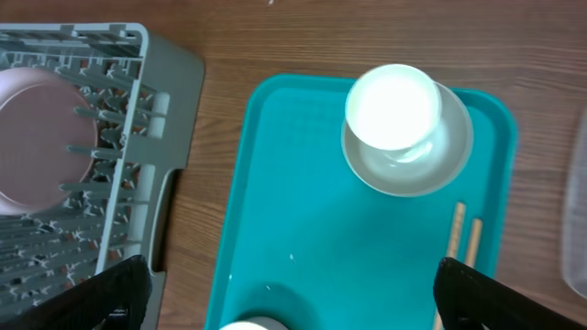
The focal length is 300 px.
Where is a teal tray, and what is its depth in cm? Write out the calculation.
Location: (333, 247)
Opposite edges: (229, 199), (502, 223)
Span in pixels = √((502 − 229)² + (223 − 199)²) = 274 px
Physical span ≈ 30.9 cm
Depth = focal length × physical span ÷ span in pixels = 300 × 30.9 ÷ 274 = 33.8 cm
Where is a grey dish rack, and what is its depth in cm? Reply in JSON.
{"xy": [141, 150], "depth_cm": 37.4}
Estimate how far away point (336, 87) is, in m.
0.366
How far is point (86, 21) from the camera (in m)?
0.556
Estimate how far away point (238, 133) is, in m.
0.417
